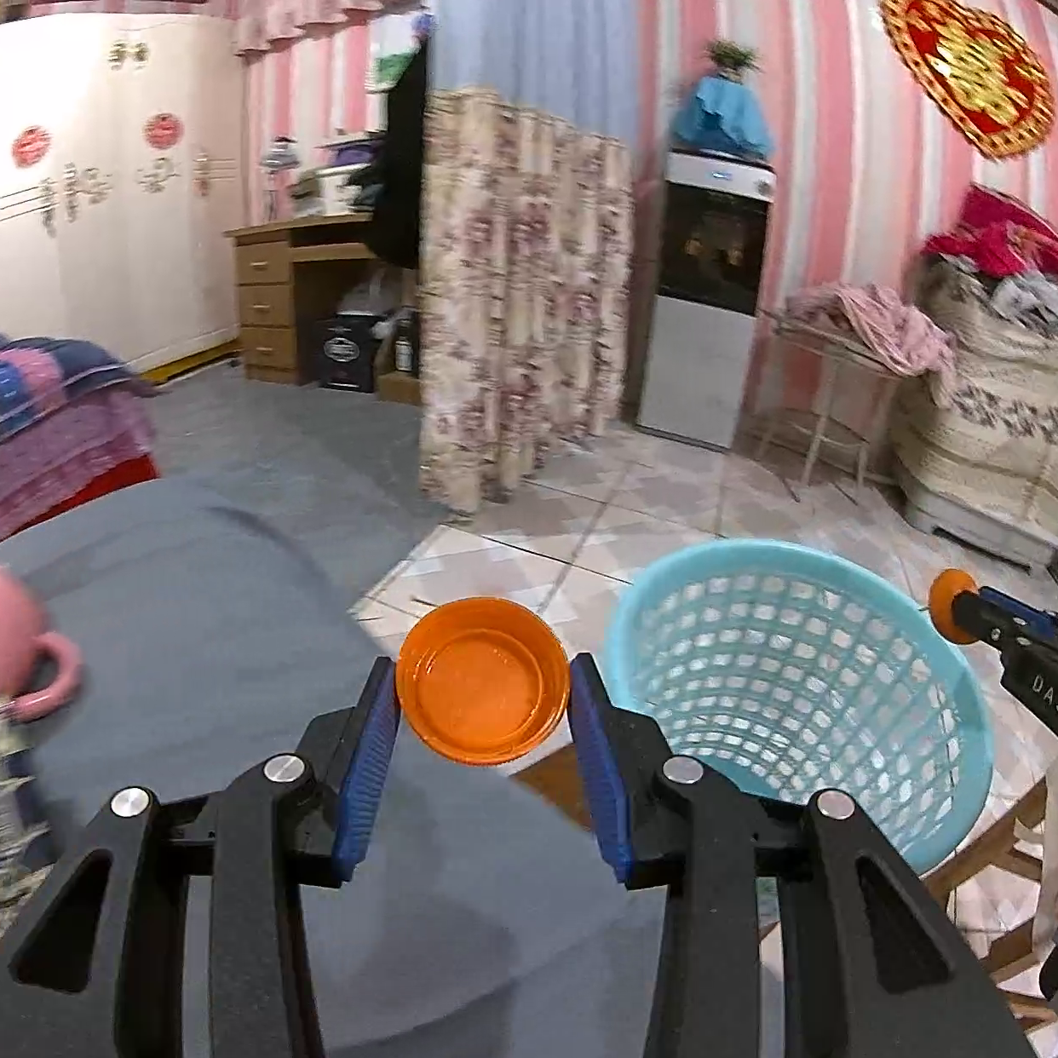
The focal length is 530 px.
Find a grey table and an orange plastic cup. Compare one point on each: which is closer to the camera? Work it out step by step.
Grey table: at (209, 614), depth ≈ 26.5 cm
Orange plastic cup: at (482, 678), depth ≈ 12.3 cm
Comparison: 12.3 < 26.5
Closer to the camera: orange plastic cup
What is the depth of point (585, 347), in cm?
137.4
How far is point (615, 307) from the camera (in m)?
1.397
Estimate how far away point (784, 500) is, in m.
1.435
